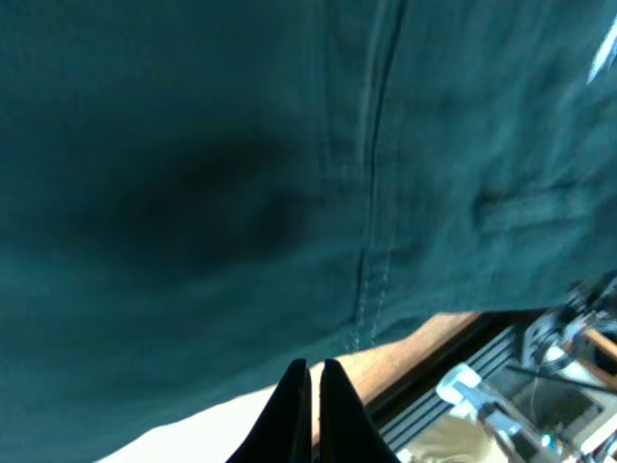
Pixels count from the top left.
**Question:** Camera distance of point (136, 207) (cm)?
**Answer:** 12.1cm

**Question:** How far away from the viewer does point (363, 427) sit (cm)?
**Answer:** 6.3cm

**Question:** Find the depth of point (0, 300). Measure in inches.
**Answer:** 4.4in

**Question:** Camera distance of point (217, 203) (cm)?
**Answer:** 13.3cm

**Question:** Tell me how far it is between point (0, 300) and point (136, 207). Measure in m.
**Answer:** 0.042m

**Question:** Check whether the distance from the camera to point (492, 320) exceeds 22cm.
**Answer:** yes

